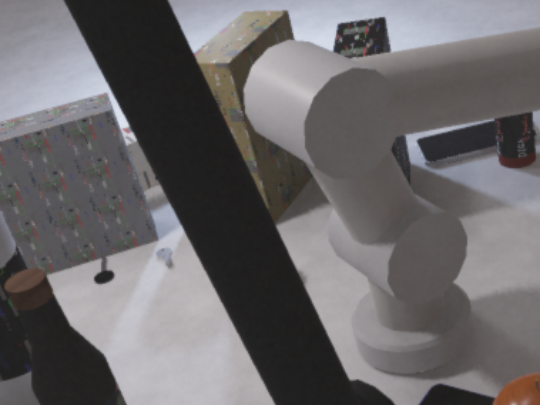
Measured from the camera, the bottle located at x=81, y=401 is 0.740 meters away.
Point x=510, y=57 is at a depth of 0.733 meters.
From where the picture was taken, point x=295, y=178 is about 1.196 meters away.
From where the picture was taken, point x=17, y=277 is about 0.721 meters away.
